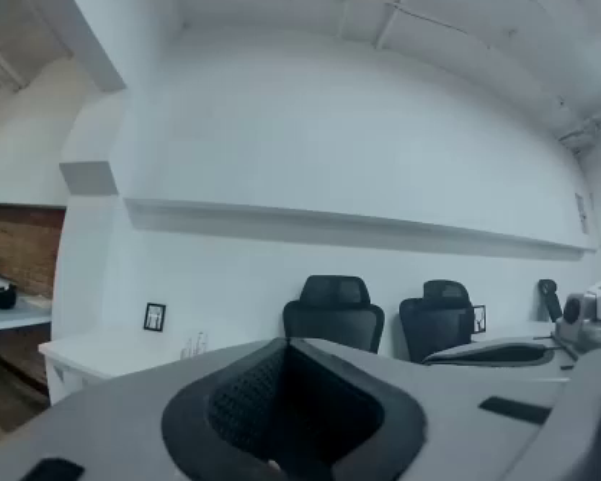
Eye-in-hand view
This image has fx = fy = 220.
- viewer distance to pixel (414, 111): 1.44 m.
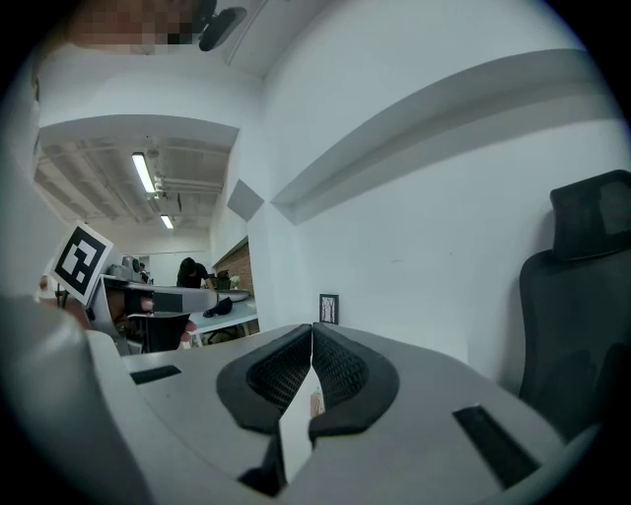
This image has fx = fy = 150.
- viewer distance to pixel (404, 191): 0.46 m.
